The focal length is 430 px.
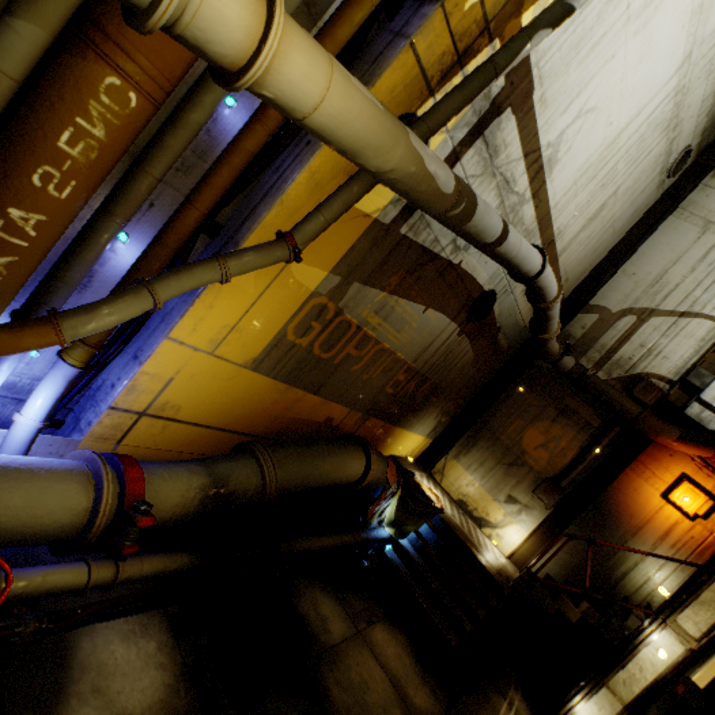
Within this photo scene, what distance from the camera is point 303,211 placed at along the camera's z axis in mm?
4911

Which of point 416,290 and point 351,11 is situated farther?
point 416,290

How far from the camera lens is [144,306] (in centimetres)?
387

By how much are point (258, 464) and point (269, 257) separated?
273 centimetres

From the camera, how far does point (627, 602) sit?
8.39 m

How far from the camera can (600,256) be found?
11713mm

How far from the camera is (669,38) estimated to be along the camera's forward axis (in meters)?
7.22

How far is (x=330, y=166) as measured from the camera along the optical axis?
4.76 meters

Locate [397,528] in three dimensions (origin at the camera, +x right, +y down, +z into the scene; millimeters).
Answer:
(926, 3881, 9958)

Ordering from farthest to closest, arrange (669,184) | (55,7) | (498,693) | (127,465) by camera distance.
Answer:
(669,184)
(498,693)
(127,465)
(55,7)

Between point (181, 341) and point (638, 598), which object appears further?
point (638, 598)

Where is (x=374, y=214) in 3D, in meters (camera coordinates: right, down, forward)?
(0.23, -1.86, 5.60)

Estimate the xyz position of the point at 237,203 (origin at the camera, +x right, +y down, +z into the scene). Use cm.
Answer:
(-134, -173, 486)

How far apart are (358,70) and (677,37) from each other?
662 centimetres

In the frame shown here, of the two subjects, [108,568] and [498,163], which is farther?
[498,163]

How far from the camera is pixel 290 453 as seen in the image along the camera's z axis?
6.16 metres

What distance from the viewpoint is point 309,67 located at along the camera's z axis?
108 inches

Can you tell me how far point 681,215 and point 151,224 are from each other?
43.1ft

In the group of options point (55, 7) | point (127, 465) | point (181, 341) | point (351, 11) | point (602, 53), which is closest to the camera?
point (55, 7)

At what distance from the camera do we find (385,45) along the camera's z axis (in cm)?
452

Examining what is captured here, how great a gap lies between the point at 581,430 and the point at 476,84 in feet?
30.4

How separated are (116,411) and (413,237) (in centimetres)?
453

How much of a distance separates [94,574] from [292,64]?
4391 mm
